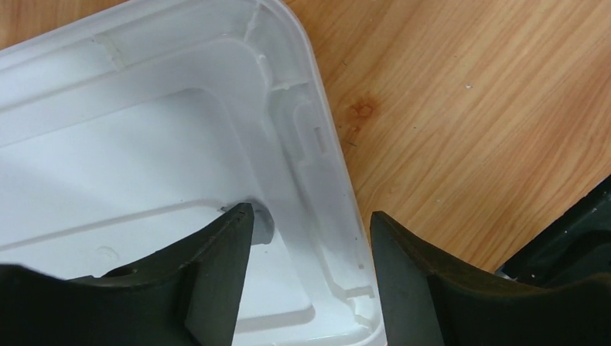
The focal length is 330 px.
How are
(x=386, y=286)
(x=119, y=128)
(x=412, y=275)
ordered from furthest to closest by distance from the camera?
(x=119, y=128), (x=386, y=286), (x=412, y=275)

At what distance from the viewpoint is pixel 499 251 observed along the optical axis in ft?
0.581

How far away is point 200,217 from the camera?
0.178 meters

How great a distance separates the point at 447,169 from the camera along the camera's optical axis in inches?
6.09

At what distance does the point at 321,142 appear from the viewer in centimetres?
15.1

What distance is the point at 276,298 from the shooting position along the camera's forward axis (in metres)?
0.205

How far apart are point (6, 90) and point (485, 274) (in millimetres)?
202

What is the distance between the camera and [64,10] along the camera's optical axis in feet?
0.435

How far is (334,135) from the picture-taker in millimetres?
149

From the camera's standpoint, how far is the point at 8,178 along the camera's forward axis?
0.176m

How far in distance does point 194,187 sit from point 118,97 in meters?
0.053

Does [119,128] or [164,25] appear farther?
[119,128]

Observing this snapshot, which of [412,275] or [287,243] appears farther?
[287,243]

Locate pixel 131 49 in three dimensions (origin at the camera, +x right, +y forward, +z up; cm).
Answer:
(-7.2, 13.8, 5.1)

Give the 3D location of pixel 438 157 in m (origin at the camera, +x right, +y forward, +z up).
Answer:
(0.061, 0.152, 0.007)

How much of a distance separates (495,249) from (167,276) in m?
0.170

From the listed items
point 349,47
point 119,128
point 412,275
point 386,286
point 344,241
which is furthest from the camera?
point 344,241

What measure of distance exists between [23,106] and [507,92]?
0.215 m

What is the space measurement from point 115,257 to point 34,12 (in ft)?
0.429

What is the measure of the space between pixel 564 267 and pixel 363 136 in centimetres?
13.2

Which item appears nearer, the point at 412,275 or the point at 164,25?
the point at 412,275

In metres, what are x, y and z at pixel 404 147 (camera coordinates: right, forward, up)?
(0.045, 0.151, 0.012)

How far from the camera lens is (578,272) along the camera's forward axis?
17.1 cm
